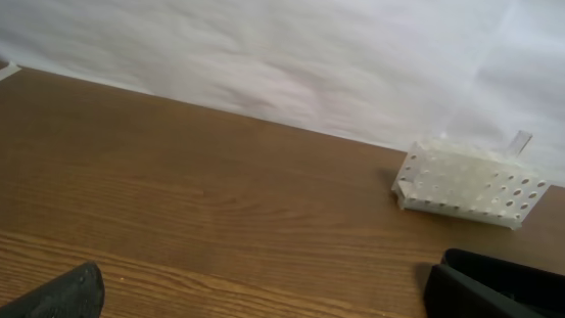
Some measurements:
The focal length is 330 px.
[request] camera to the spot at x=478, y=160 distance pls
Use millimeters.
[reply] 447
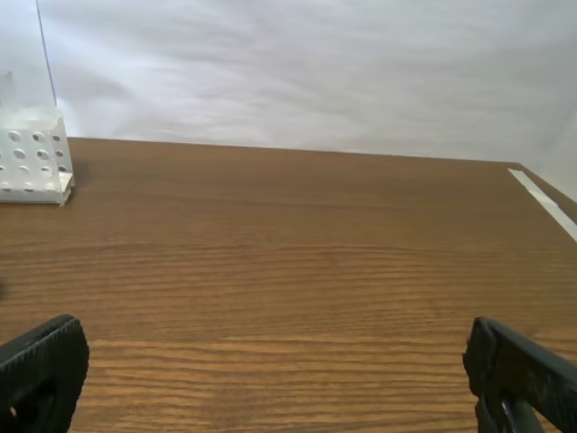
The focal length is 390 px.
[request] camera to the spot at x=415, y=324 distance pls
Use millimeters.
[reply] 348
